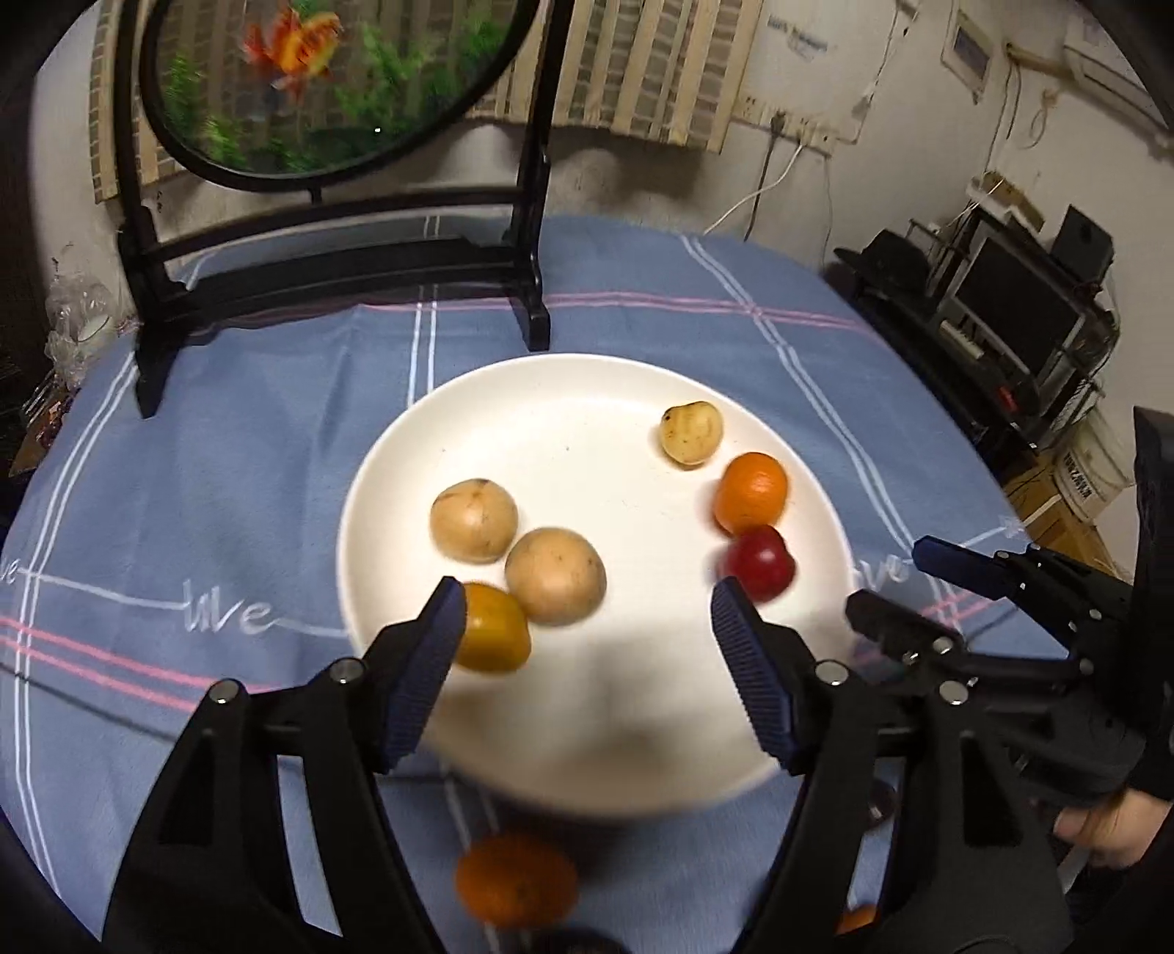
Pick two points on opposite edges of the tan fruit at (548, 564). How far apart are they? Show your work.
Actual size ≈ 4.4 cm
Endpoints: (527, 534), (586, 618)
Size in the image = √((586 - 527)² + (618 - 534)²) = 103 px
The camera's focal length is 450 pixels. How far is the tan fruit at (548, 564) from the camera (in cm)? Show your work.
Distance = focal length · actual size / size in the image = 450 · 4.4 / 103 = 19.2 cm
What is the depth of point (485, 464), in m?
0.24
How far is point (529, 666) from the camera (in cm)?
17.9
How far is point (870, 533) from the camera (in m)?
0.26
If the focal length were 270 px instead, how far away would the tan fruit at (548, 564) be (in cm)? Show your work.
Distance = focal length · actual size / size in the image = 270 · 4.4 / 103 = 11.5 cm
